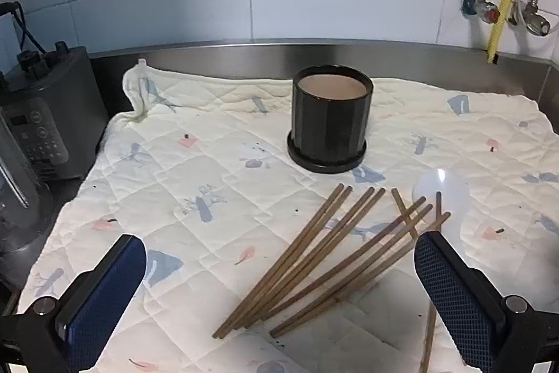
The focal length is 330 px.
Relative position in the image: is the black cylindrical holder seen at (330, 117) right or left of the quilted cloth seen at (194, 185)? Right.
Is the black cylindrical holder seen at (330, 117) under 6 inches wide? (Y/N) Y.
If the robot picked up the dark appliance seen at (51, 111), which horizontal direction would it need to carry it to reach the quilted cloth seen at (194, 185)? Right.
Looking at the picture, is the black cylindrical holder seen at (330, 117) down or up from the quilted cloth seen at (194, 185)? Just say which. Up.
Looking from the quilted cloth seen at (194, 185) in the image, is the dark appliance seen at (51, 111) up or down? Up.
